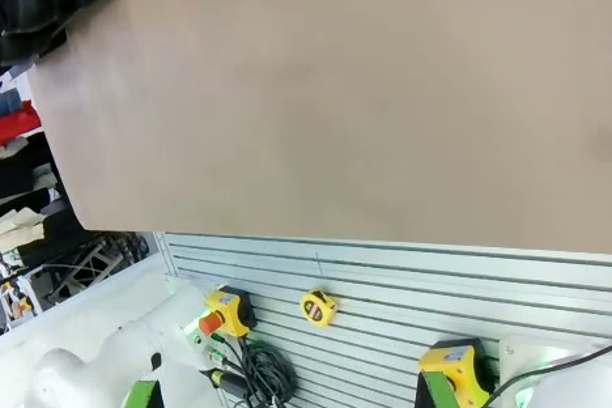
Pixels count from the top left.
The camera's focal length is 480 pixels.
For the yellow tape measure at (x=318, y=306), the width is 6.0 centimetres.
